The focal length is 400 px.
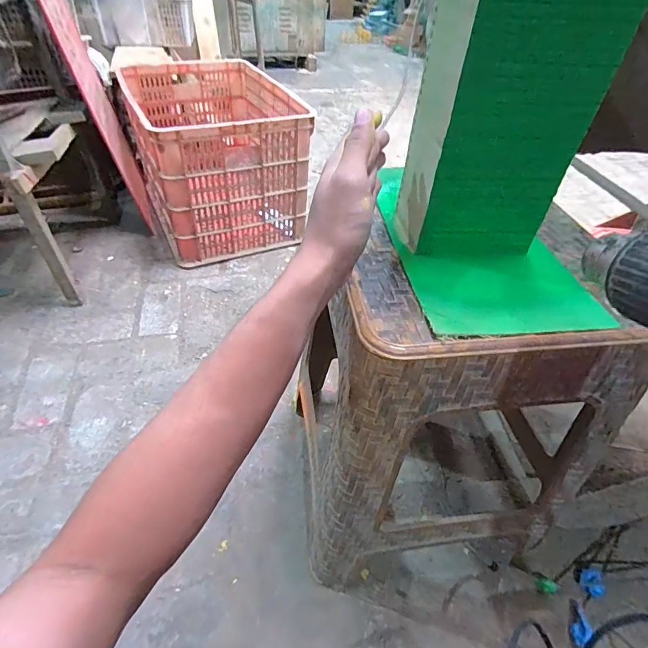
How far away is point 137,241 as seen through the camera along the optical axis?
1250mm

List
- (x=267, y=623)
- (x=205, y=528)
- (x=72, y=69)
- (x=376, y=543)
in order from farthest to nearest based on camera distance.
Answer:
(x=72, y=69), (x=205, y=528), (x=267, y=623), (x=376, y=543)

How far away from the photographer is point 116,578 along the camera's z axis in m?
0.23

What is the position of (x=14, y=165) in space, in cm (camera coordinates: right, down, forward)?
(-61.7, -31.6, 79.2)

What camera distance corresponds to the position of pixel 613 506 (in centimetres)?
60.2

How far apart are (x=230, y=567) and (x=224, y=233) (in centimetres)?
83.6

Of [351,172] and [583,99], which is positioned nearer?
[351,172]

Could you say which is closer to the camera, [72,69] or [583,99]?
[583,99]

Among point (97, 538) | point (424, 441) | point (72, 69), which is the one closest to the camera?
point (97, 538)

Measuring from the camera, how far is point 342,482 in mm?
416

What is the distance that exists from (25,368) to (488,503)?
0.97 m

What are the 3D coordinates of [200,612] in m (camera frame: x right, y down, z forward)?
(-0.174, 0.407, 0.561)

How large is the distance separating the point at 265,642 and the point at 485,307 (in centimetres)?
53.2

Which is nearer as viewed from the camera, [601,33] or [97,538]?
[97,538]

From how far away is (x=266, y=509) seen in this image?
25.73 inches

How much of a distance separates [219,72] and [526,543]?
5.294 feet

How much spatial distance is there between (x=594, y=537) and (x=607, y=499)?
0.309ft

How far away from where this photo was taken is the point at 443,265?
37.3 cm

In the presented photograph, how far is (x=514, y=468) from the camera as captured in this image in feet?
2.29

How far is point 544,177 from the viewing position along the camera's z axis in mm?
341

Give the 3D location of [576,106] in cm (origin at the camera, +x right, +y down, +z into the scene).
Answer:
(19.4, -16.7, 30.5)

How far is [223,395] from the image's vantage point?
26.0 cm

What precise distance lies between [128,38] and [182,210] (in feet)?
3.71
